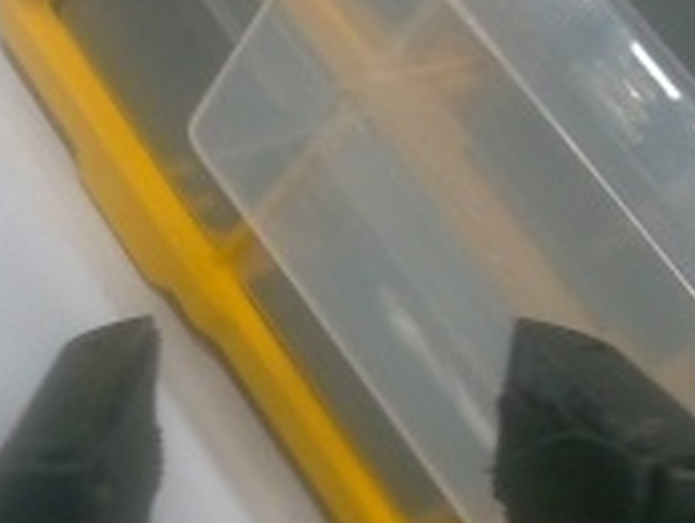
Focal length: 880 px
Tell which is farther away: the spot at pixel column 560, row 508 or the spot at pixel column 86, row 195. The spot at pixel column 86, row 195.
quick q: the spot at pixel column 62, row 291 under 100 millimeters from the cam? No.
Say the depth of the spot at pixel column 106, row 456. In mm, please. 72 millimeters.
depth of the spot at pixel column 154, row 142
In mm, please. 307 millimeters.
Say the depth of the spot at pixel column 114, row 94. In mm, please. 315 millimeters.
